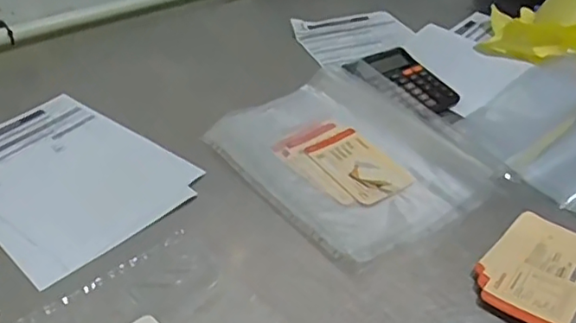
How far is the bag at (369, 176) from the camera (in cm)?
77.2
